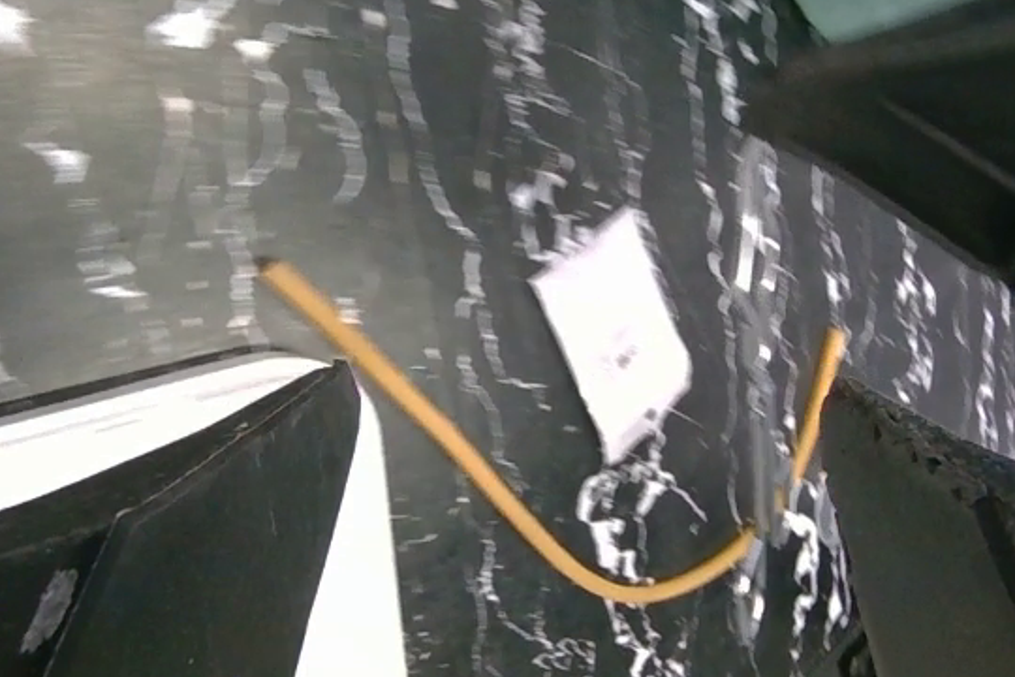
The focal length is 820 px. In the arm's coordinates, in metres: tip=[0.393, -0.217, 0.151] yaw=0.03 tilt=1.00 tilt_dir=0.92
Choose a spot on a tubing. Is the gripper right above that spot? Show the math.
Tubing: at (500, 495)
Spot straight below the gripper: (282, 291)
Offset right in the picture ≈ 0.077 m
Offset up in the picture ≈ -0.087 m
Picture right, in the arm's axes = (cos(yaw), sin(yaw)) = (cos(0.03), sin(0.03)) = (1.000, 0.030)
Picture up, in the arm's axes = (-sin(yaw), cos(yaw)) = (-0.030, 1.000)
Move = offset right * picture right + offset up * picture up = 0.077 * (1.000, 0.030) + (-0.087) * (-0.030, 1.000) = (0.080, -0.085) m
Target = tip + move = (0.393, -0.217) + (0.080, -0.085) = (0.473, -0.302) m
Length of the move = sqrt(0.080^2 + (-0.085)^2) = 0.117 m
Lined up (within 0.02 m)? 0.117 >= 0.02, so no
